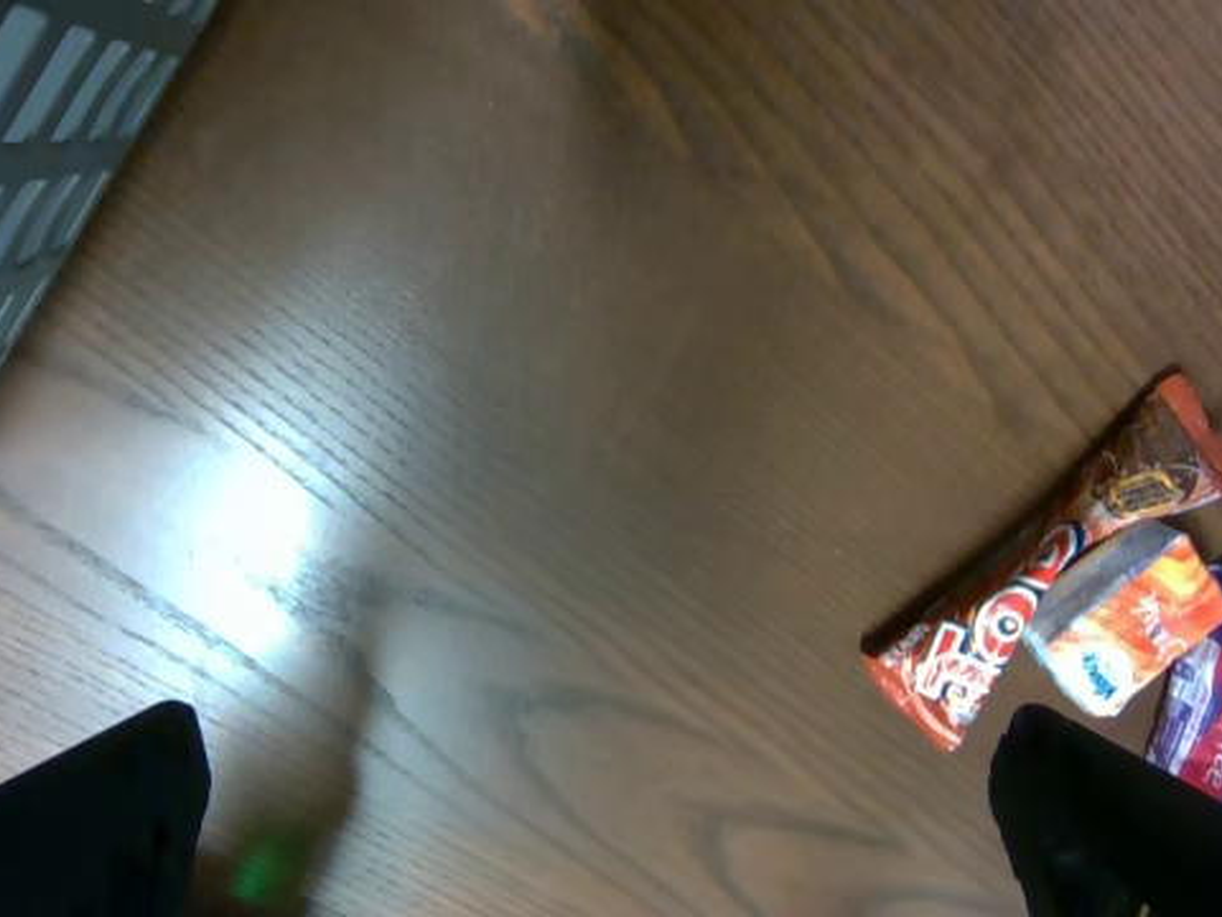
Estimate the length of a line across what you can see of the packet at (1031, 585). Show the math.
Actual size ≈ 16.8 cm
Edges: (897, 704), (1211, 429)
Size in the image = √((1211 − 897)² + (704 − 429)²) = 417 px
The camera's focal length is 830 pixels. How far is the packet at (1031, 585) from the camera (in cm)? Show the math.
Depth = focal length × actual size ÷ size in the image = 830 × 16.8 ÷ 417 = 33.4 cm
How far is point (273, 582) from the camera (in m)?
0.32
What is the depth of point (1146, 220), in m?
0.32
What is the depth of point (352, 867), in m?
0.36
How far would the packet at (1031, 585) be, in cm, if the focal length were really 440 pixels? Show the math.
Depth = focal length × actual size ÷ size in the image = 440 × 16.8 ÷ 417 = 17.7 cm
